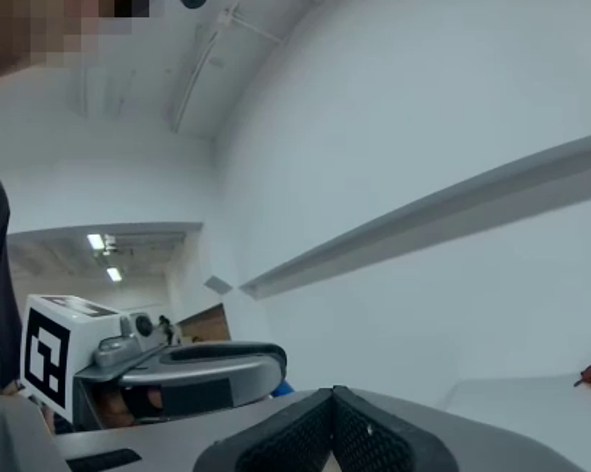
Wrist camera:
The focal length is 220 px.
The point at x=325, y=217 to the point at x=267, y=281, how far in mm? 714 mm.
I want the one farther from the camera, the point at x=404, y=155 or the point at x=300, y=209. The point at x=300, y=209.
The point at x=267, y=281 or the point at x=325, y=217, which one's closer? The point at x=325, y=217.
Please report how much more distance separates the camera from the point at x=232, y=242 than from the point at x=288, y=417. Report lengths in mm. 1472 mm.
How far is the point at x=383, y=296 from the point at x=232, y=242 in mm? 1104 mm.
